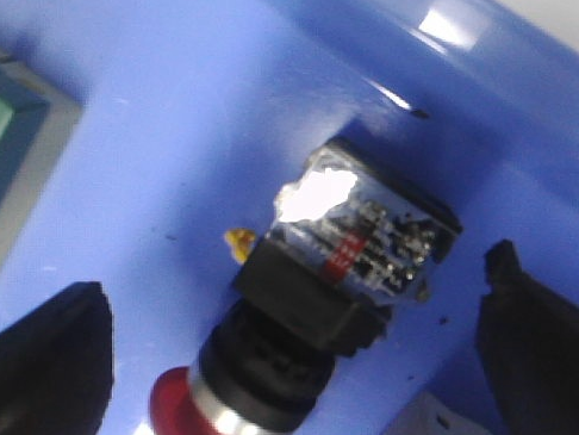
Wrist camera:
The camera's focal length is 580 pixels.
* **depth order the point at <58, 310> vs the point at <18, 210> - farther:** the point at <18, 210>
* **camera range to the point at <156, 163>:** 0.161 m
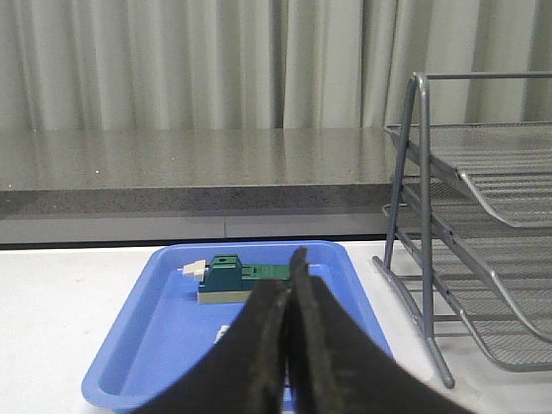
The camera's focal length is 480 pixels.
* **depth order the point at <449, 327> vs the point at <366, 340> - farther:** the point at <449, 327>
* **camera range to the point at <418, 57>:** 1.259 m
